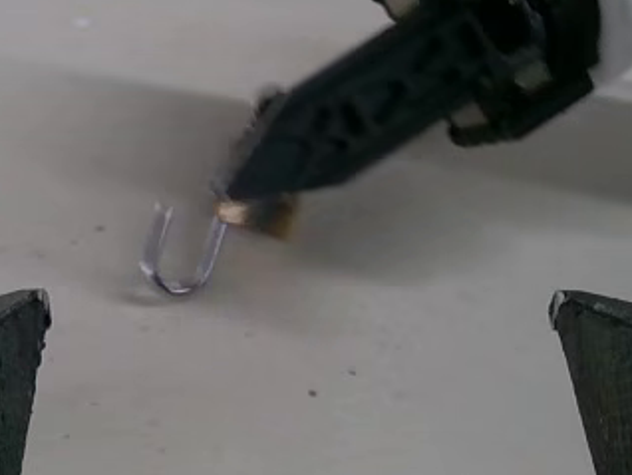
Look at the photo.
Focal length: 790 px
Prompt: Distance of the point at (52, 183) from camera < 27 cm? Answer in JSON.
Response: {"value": true}

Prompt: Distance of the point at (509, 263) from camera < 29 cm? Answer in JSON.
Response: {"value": true}

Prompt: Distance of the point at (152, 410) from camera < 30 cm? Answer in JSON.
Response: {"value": true}

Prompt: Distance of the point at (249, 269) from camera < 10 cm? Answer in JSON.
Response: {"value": false}

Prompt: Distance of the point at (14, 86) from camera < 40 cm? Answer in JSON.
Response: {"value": true}

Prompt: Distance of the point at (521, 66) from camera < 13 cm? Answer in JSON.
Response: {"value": false}

